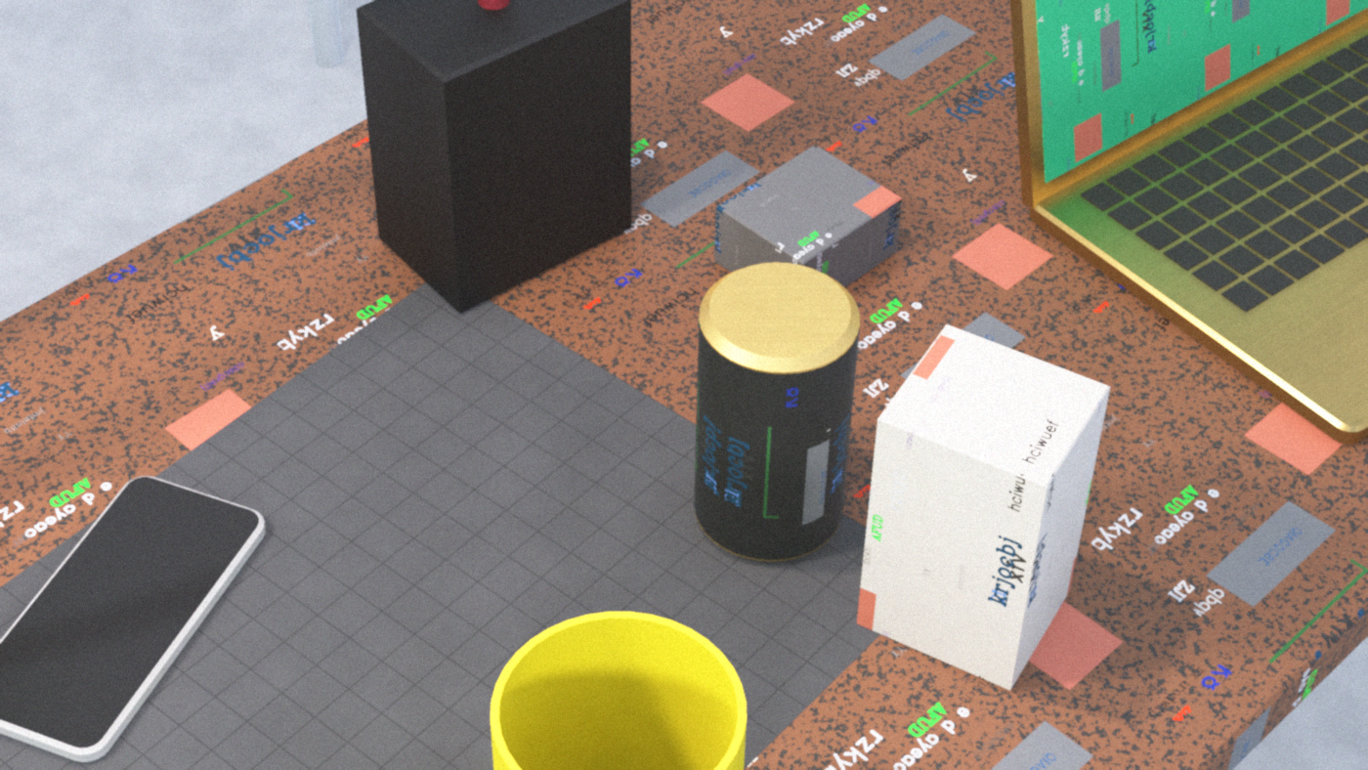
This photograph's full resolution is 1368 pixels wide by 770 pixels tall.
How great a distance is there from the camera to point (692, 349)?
1112 mm

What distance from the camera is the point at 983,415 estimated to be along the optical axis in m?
0.91

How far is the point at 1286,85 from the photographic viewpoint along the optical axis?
4.093ft

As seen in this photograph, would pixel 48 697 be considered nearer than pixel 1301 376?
Yes

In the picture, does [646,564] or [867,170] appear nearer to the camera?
[646,564]

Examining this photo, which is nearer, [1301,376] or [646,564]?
[646,564]

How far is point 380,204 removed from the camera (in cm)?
114.4

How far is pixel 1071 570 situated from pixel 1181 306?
0.19 metres

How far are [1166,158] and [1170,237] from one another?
0.06m

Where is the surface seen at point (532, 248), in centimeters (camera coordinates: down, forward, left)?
(-6.6, 113.2, 7.4)

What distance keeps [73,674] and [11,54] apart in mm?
1461

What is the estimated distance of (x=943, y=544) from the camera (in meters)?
0.93

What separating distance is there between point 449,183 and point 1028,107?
290 millimetres

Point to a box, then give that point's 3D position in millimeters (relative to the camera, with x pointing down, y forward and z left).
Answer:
[810,219], at (-80, 1126, -61)

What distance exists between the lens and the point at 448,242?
1.10 metres

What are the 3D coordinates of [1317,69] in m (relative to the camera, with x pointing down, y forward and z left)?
(-0.170, 1.258, -0.342)

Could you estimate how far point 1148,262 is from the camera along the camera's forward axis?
1.14 metres

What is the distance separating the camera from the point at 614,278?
114.7 centimetres
